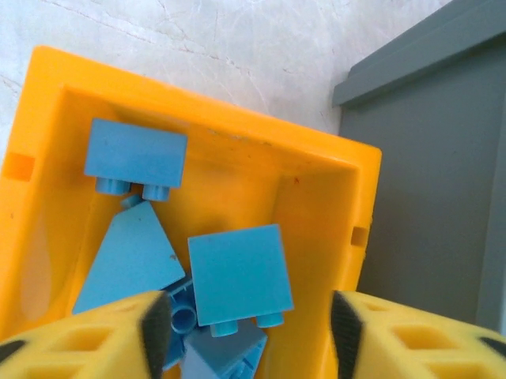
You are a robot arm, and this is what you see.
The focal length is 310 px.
In the photo, the container located at (316, 205) appears, relative to the light blue lego located at (238, 275), more to the right.
Toward the light blue lego located at (238, 275), the container located at (316, 205) must move in the image in this vertical direction: down.
